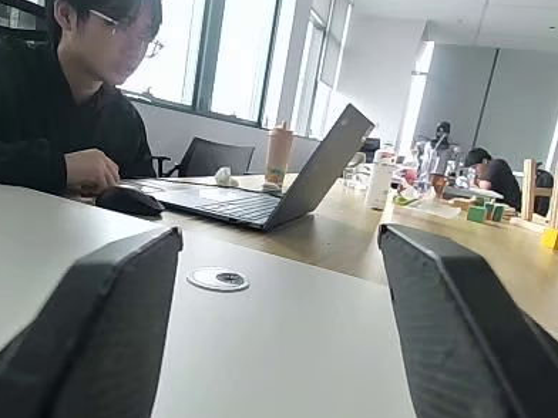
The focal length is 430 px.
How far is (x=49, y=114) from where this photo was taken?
83.1 cm

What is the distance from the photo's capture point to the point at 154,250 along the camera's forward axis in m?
0.084

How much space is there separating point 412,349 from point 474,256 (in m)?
0.021

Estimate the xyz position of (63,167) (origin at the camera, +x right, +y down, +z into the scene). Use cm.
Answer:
(-34.5, -6.7, 68.6)

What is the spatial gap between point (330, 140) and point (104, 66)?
0.457 metres

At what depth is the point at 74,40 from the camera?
82.5 centimetres

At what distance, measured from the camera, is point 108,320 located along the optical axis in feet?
0.206

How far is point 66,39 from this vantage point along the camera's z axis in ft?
2.736

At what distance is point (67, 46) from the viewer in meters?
0.834

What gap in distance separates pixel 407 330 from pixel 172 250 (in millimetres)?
52

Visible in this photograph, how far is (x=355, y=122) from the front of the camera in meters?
0.812

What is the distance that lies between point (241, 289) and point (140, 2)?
67.3 cm

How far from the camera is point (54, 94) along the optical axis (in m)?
0.838

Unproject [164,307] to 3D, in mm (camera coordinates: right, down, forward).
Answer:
(-24, 21, 90)

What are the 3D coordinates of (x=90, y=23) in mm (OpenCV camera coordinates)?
(-350, -344, 810)

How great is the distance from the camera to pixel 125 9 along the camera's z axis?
81.1 centimetres

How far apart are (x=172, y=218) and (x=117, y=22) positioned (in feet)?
1.329
